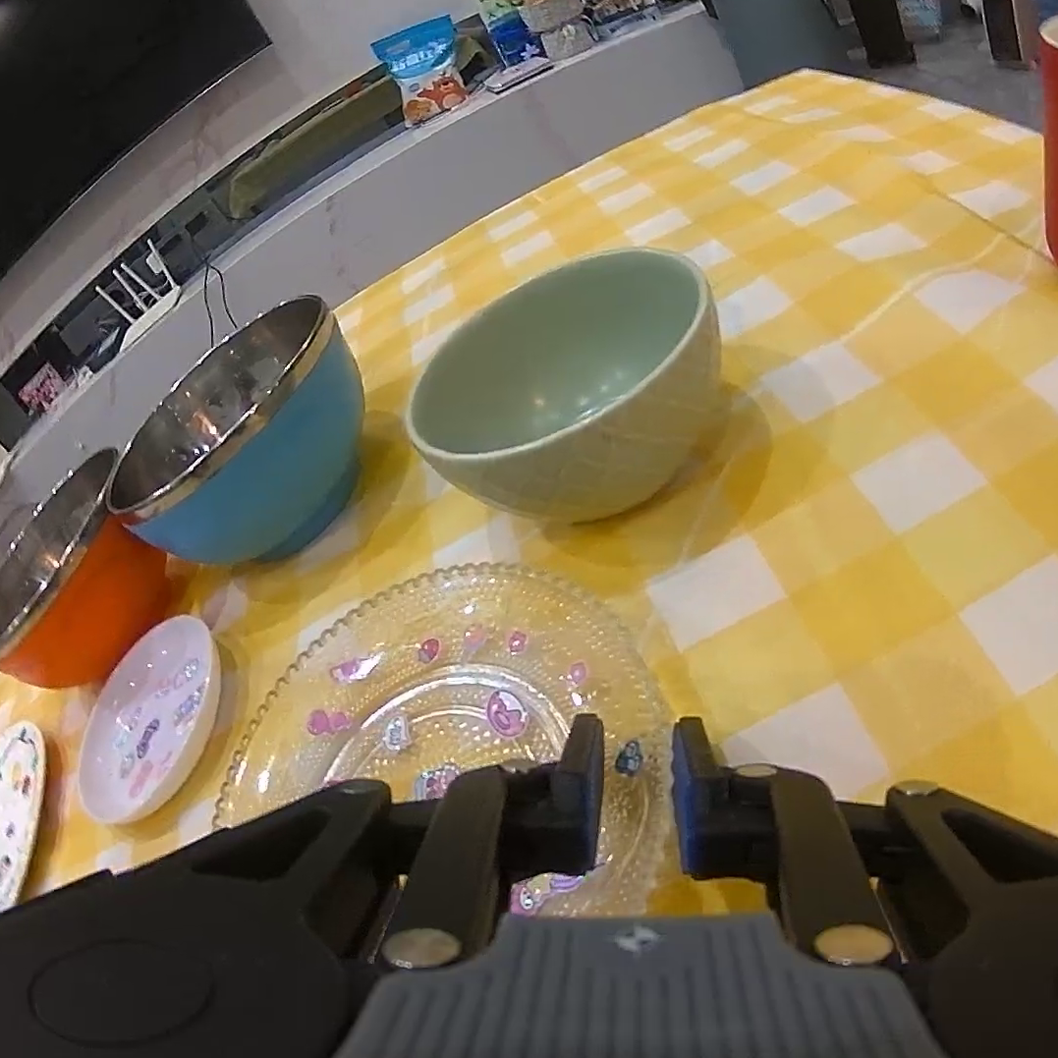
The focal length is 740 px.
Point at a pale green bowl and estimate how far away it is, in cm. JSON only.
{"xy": [615, 349], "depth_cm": 23.6}
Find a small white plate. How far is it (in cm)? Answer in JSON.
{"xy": [151, 721], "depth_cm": 24.9}
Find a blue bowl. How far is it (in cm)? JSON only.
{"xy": [239, 469], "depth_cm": 22.6}
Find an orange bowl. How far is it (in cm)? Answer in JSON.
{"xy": [75, 592], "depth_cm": 23.7}
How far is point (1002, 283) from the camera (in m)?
0.225
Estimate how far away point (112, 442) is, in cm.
143.0
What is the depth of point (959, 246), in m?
0.247
